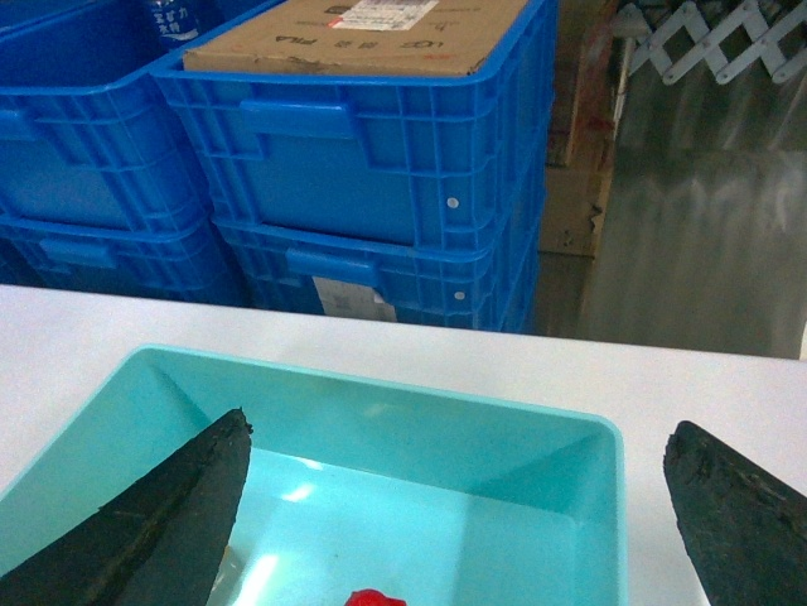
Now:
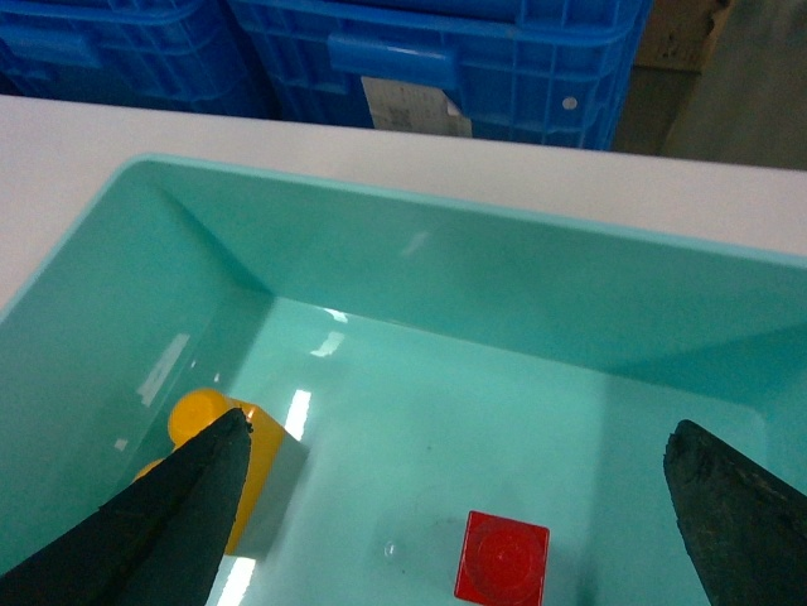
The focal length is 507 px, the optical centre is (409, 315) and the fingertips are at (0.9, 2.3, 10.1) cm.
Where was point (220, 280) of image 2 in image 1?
[190, 431]
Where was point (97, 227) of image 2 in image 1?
[107, 394]
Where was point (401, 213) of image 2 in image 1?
[324, 385]
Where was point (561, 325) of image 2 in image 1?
[431, 459]
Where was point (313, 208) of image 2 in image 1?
[264, 382]
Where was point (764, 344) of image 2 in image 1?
[549, 464]
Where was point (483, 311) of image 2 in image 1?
[378, 450]
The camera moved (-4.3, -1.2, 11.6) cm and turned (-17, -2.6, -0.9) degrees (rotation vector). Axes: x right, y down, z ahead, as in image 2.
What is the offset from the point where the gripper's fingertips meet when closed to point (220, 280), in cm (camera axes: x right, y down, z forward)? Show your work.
In image 1: (190, 431)
Lens distortion: small
With the camera's turn undone = (190, 431) rotated by (17, 2.6, 0.9) degrees = (221, 275)
Disparity in y = 275 - 280 = -5 px, too small to triangulate
Depth by eye ≈ 29.7 cm
Right of the camera = (x - centre x) * depth / focal length = (220 - 409) * 29.7 / 507 = -11.1 cm
Down from the camera = (y - centre y) * depth / focal length = (280 - 315) * 29.7 / 507 = -2.1 cm
Offset = (right, down, depth) - fingertips = (-11.1, -2.1, 29.7) - (0.9, 2.3, 10.1) = (-12.0, -4.4, 19.6) cm
Between the fingers? no
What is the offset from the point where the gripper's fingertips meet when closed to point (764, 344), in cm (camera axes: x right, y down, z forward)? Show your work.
In image 1: (549, 464)
Lens distortion: small
With the camera's turn undone = (549, 464) rotated by (17, 2.6, 0.9) degrees = (567, 313)
Disparity in x = 567 - 764 = -197 px
Pixels from centre = 567 - 409 = 158 px
Depth = (focal length * move right - pixels from centre * move ahead) / disparity = (507 * (-4.3) - 158 * 11.6) / (-197) = (-2180.1 - 1832.8) / (-197) = -4012.9 / (-197) = 20.4 cm
Right of the camera ≈ 14.5 cm
Down from the camera ≈ 1.1 cm
Offset = (right, down, depth) - fingertips = (14.5, 1.1, 20.4) - (0.9, 2.3, 10.1) = (13.6, -1.2, 10.3) cm
Between the fingers? no
